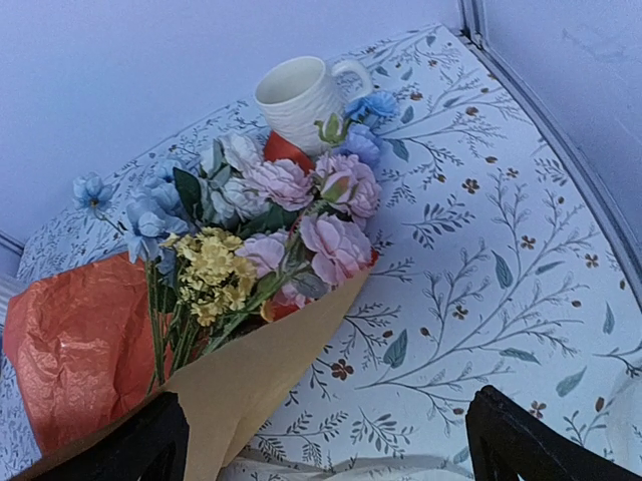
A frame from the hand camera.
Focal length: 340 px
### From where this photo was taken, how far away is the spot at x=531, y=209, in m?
0.271m

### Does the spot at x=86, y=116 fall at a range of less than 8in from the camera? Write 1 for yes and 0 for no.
0

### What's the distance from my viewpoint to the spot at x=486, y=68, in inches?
14.5in

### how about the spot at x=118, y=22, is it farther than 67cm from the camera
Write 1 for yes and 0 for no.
0

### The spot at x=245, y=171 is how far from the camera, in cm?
32.6cm

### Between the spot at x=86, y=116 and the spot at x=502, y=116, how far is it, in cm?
64.5cm

